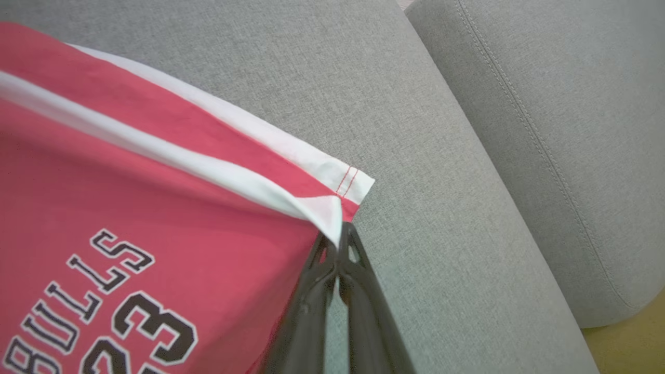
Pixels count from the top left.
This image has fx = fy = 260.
1. Do you think the spot at column 533, row 169 or the spot at column 173, row 69 is closer to the camera?
The spot at column 173, row 69.
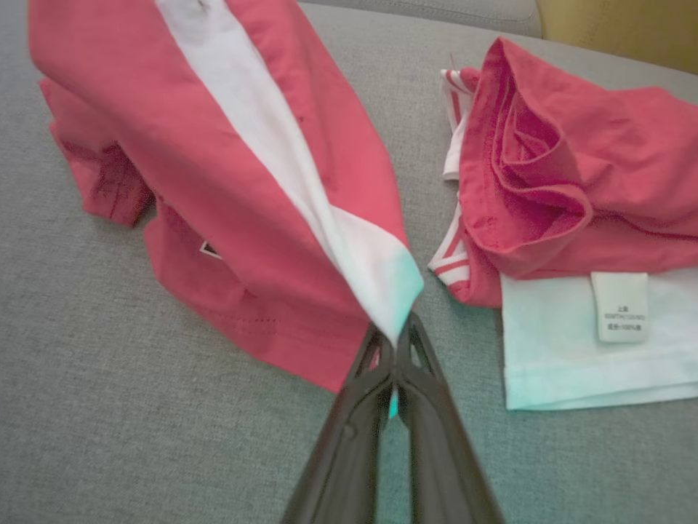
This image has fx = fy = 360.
2. Do you think the spot at column 416, row 255 or the spot at column 6, row 57 is closer to the camera?
The spot at column 416, row 255.
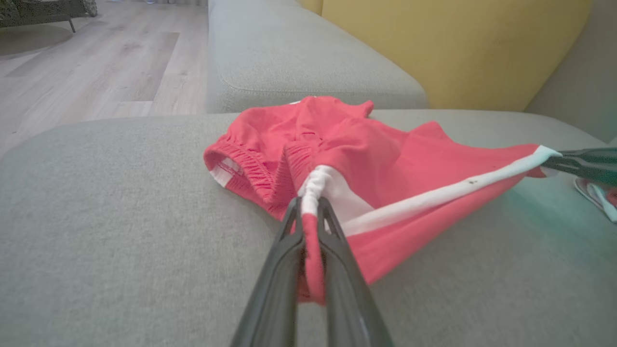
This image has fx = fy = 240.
3. Do you think the spot at column 551, row 246 or the spot at column 328, row 255 is closer to the camera?
The spot at column 328, row 255.
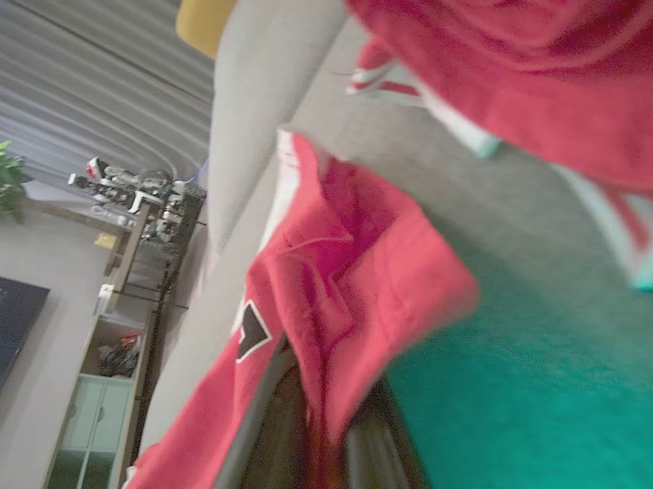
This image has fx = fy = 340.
4. Do you think the spot at column 7, row 395 or the spot at column 325, row 172 is closer to the camera?
The spot at column 325, row 172.
